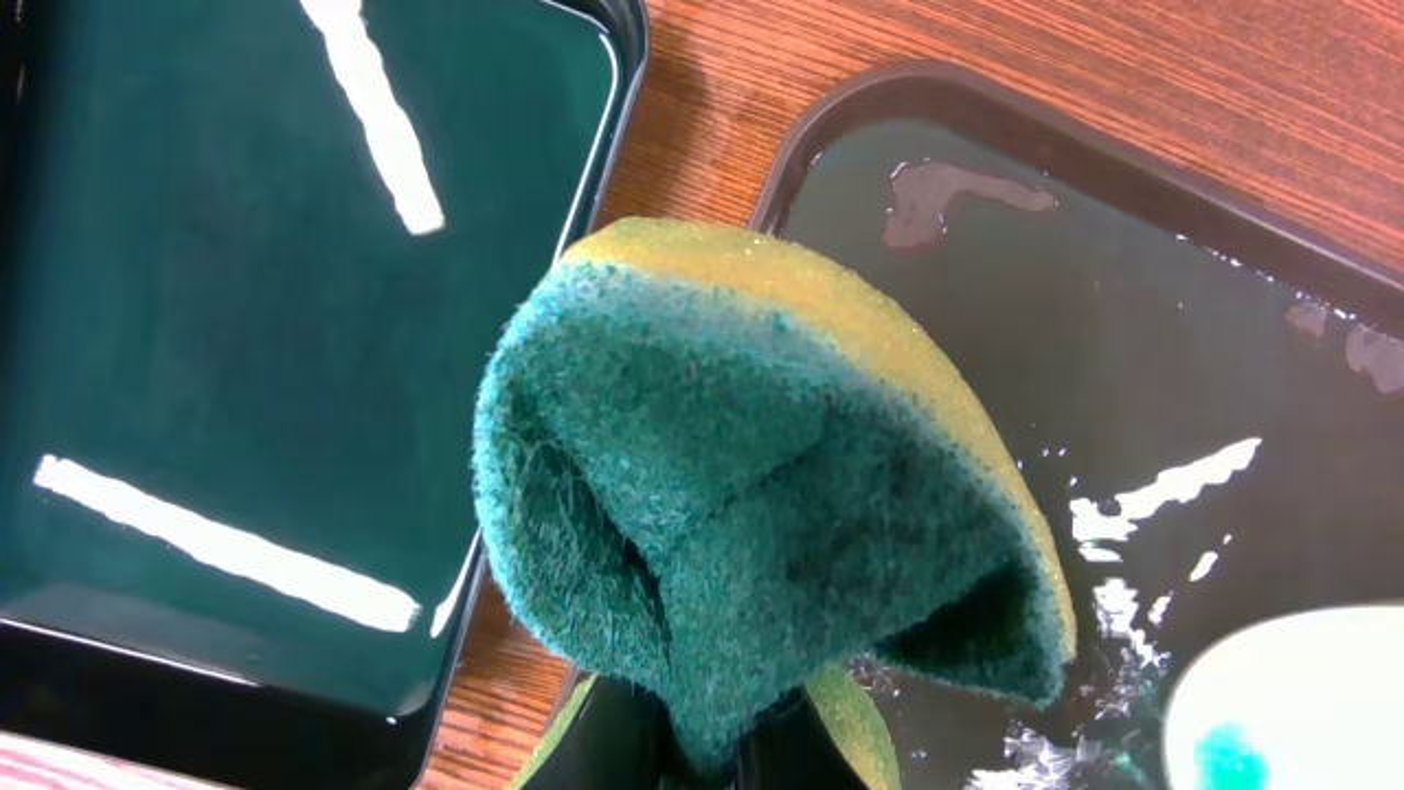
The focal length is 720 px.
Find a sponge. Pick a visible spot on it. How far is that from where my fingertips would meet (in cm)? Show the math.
Where the fingertips would meet: at (697, 649), depth ≈ 9.5 cm
Sponge: at (757, 514), depth ≈ 7.2 cm
Forward = object depth − fingertip depth = 7.2 − 9.5 = -2.3 cm
Right of the fingertips ≈ 0.6 cm
Down from the fingertips ≈ -2.2 cm
Straight-line distance = √(forward² + right² + down²) = √((-2.3)² + 0.6² + (-2.2)²) = 3.2 cm
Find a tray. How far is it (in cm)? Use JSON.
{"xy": [1168, 332], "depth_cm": 24.7}
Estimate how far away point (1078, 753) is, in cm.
28.1
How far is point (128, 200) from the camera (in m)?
0.219
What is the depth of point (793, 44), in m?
0.223
